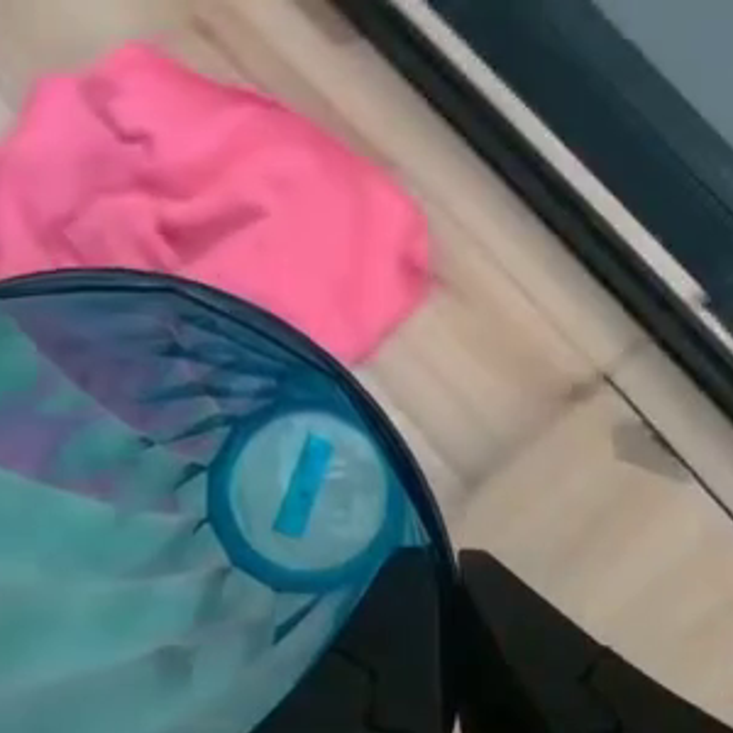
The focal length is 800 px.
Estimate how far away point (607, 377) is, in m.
0.398
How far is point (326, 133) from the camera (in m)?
0.447
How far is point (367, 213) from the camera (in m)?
0.439
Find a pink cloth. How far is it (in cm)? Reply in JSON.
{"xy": [157, 172], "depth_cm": 44.2}
